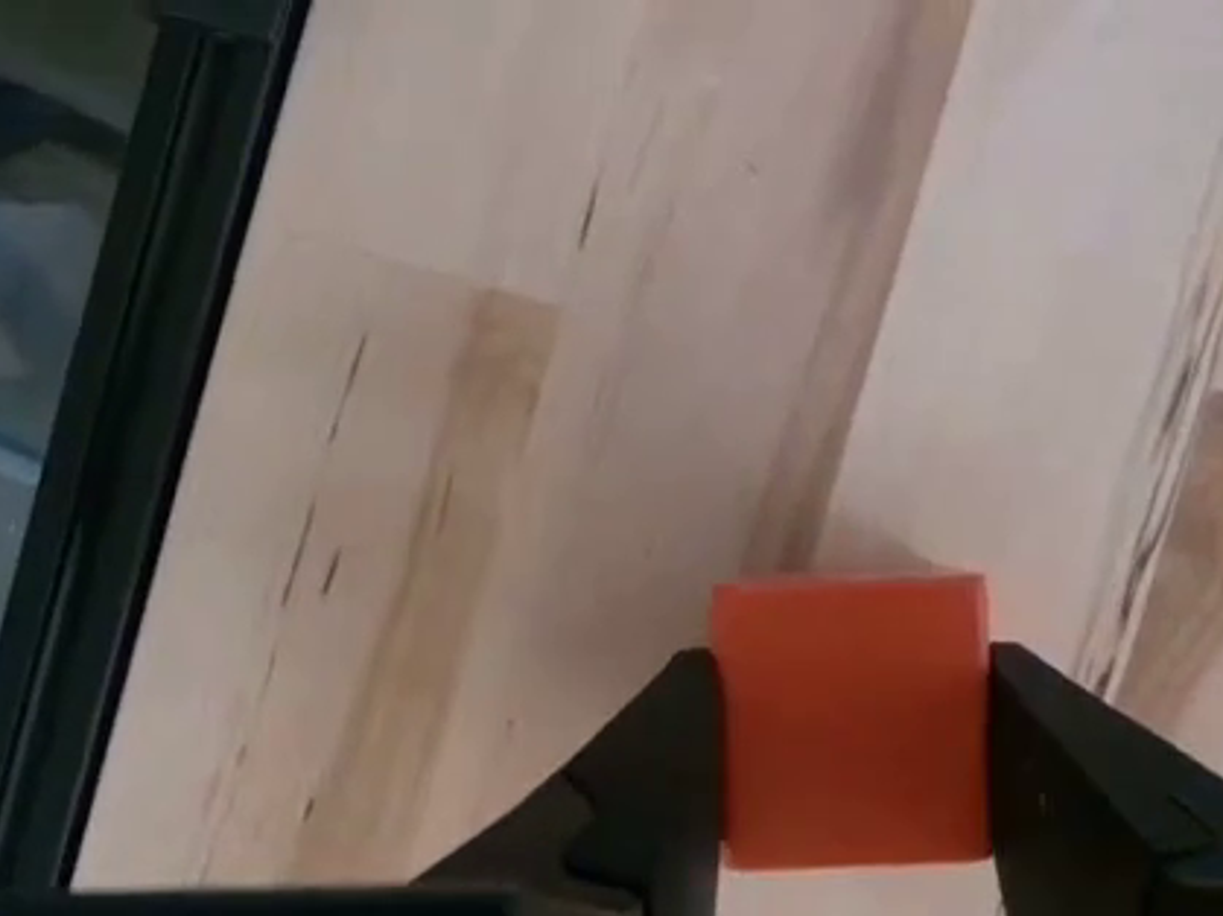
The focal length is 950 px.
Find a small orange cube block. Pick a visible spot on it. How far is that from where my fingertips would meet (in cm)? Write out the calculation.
Where the fingertips would meet: at (847, 689), depth ≈ 10.9 cm
Small orange cube block: at (847, 654), depth ≈ 9.8 cm
Forward = object depth - fingertip depth = 9.8 - 10.9 = -1.1 cm
Right of the fingertips ≈ -0.1 cm
Down from the fingertips ≈ -0.5 cm
Total distance = √(forward² + right² + down²) = √((-1.1)² + (-0.1)² + (-0.5)²) = 1.2 cm
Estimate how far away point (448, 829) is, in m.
0.134
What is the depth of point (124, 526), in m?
0.139
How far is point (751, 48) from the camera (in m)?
0.128
